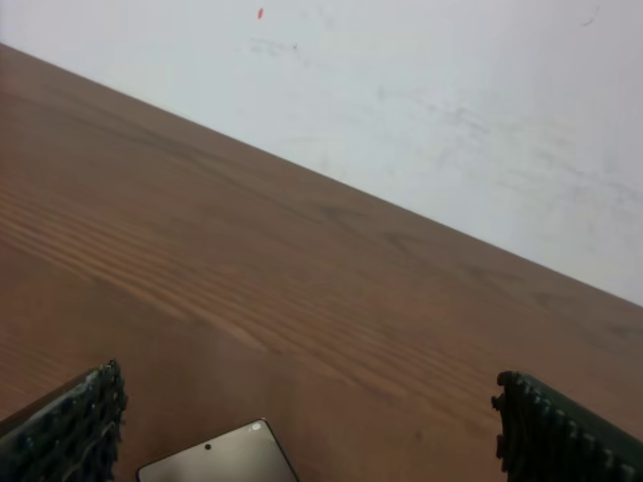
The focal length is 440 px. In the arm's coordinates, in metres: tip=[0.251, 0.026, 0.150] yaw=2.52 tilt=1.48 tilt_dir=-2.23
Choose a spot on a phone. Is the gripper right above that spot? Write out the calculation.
Phone: at (240, 457)
Where the gripper would land: below the image
Error right in the image: about 0.010 m
Error up in the image: about 0.076 m
Image right, in the arm's axes = (cos(yaw), sin(yaw)) = (cos(2.52), sin(2.52)) = (-0.813, 0.582)
Image up, in the arm's axes = (-sin(yaw), cos(yaw)) = (-0.582, -0.813)
Move = error right * image right + error up * image up = 0.010 * (-0.813, 0.582) + 0.076 * (-0.582, -0.813) = (-0.052, -0.056) m
Goal = tip + move = (0.251, 0.026) + (-0.052, -0.056) = (0.199, -0.030) m
Length of the move = sqrt((-0.052)^2 + (-0.056)^2) = 0.076 m
Lined up (within 0.02 m)? 0.076 >= 0.02, so no
